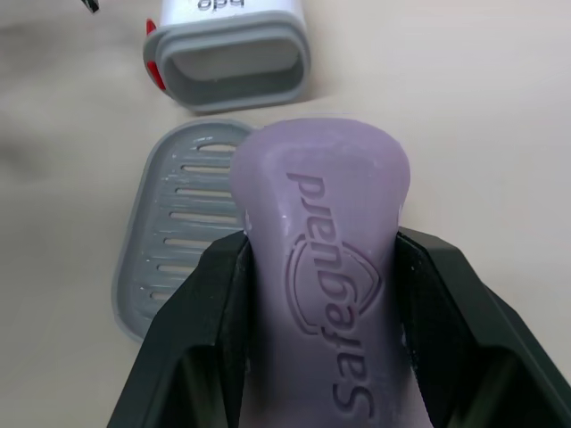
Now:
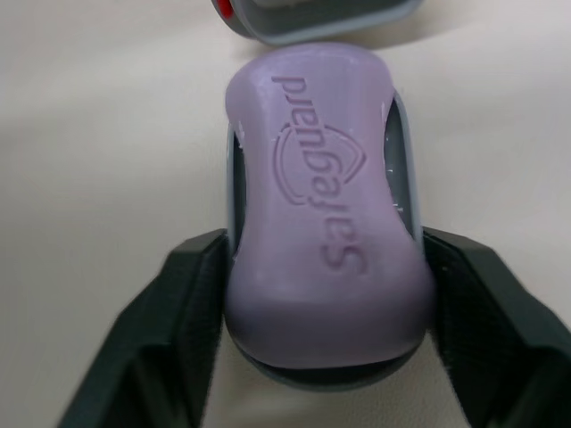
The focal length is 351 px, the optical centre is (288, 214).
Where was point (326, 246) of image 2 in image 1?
moved
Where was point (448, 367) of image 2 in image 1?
on the gripper
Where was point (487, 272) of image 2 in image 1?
on the gripper
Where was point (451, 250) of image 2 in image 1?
on the gripper
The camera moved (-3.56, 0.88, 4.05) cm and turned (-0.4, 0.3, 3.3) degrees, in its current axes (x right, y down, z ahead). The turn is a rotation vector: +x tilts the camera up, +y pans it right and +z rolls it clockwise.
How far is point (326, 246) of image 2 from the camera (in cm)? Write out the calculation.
In image 1: it moved, so can't triangulate
Estimated depth ≈ 7.4 cm
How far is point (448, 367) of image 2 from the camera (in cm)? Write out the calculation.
In image 1: it moves with the camera, so can't triangulate
Estimated depth ≈ 7.7 cm
